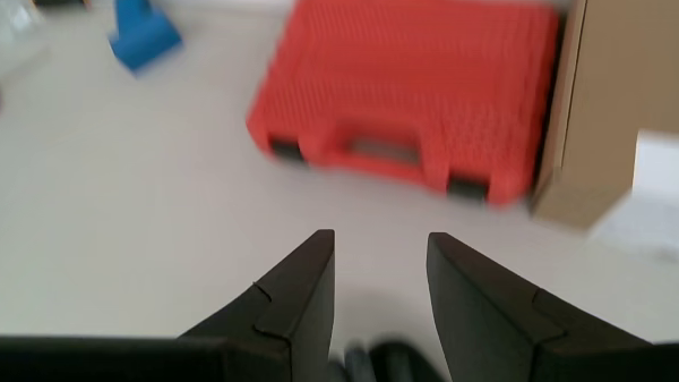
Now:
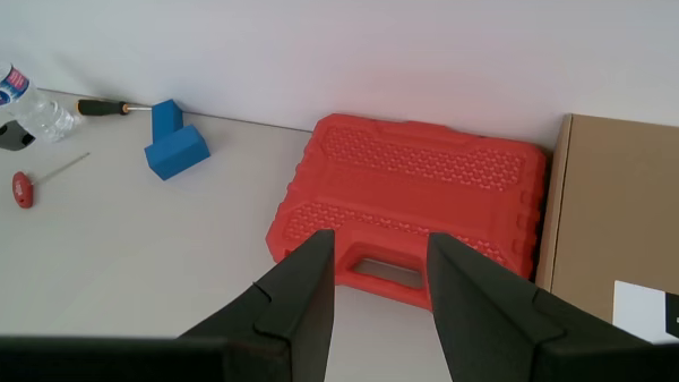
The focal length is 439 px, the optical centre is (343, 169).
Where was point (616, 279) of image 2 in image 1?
[636, 139]
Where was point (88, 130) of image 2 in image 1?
[48, 27]
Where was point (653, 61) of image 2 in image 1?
out of view
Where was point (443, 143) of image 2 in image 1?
[441, 10]
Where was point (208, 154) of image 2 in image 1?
[180, 42]
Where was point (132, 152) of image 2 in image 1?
[97, 47]
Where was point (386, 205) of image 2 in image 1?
[377, 80]
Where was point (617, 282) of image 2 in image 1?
[638, 142]
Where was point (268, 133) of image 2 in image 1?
[246, 18]
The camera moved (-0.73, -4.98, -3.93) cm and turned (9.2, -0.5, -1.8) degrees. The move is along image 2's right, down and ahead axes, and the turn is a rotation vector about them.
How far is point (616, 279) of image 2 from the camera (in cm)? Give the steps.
Same point in image 1: (636, 139)
Lens distortion: small
Corrected for the turn = (636, 139) rotated by (-9.2, 0.5, 1.8) degrees = (642, 219)
Parallax in y = 219 - 279 = -60 px
Pixels from centre = 219 - 169 = 50 px
Depth = (focal length × move down - pixels from centre × move ahead) / parallax = (439 × (-4.98) - 50 × (-3.93)) / (-60) = (-2186.22 - (-196.5)) / (-60) = -1989.72 / (-60) = 33.2 cm
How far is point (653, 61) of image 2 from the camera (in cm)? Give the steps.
Same point in image 1: out of view, so can't triangulate
Depth by eye ≈ 32.8 cm
